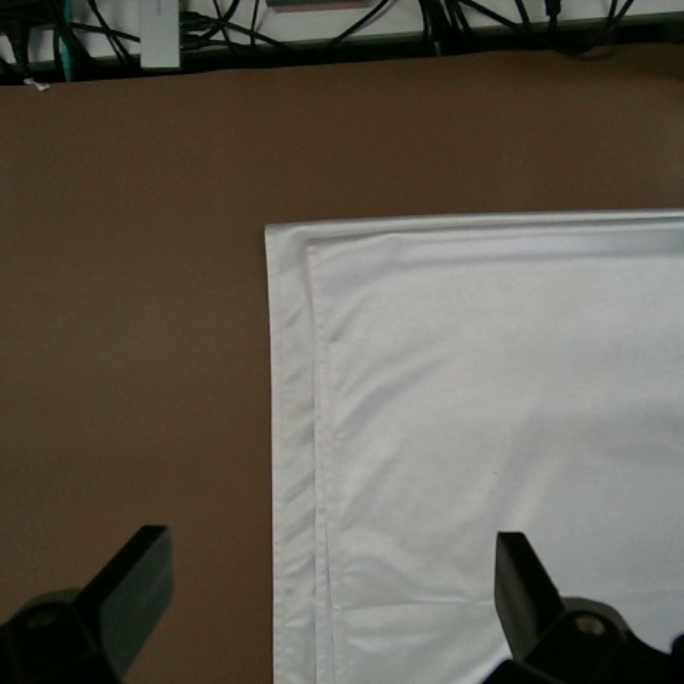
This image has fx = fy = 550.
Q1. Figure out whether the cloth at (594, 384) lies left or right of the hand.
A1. Right.

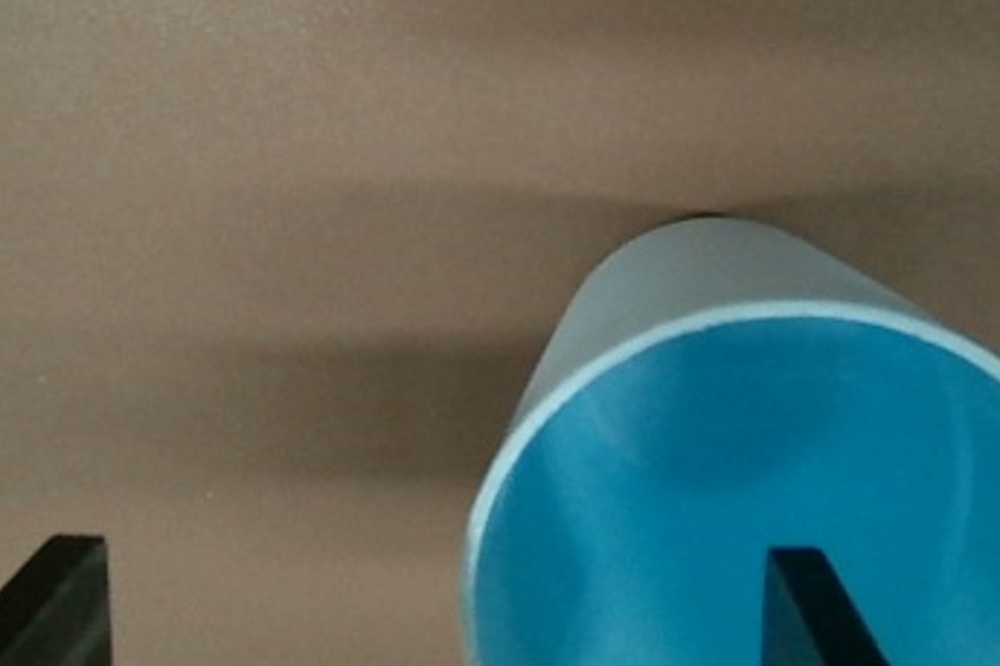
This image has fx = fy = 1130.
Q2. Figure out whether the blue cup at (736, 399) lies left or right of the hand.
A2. Right.

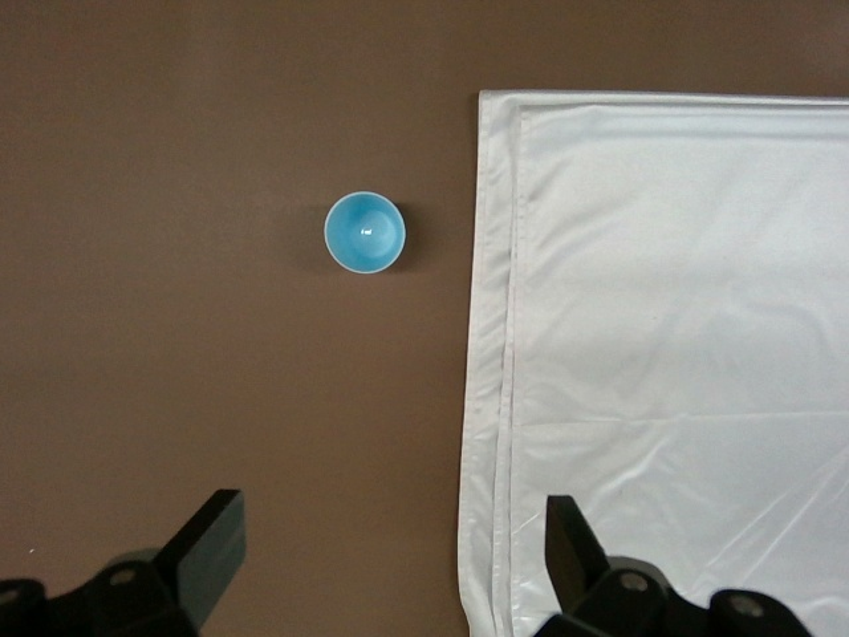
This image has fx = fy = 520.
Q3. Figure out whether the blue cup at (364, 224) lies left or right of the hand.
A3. Left.

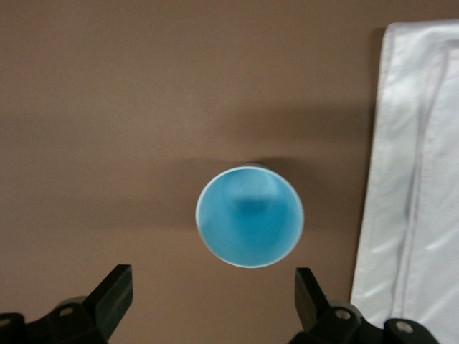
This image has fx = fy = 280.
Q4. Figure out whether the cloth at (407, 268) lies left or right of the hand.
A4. Right.

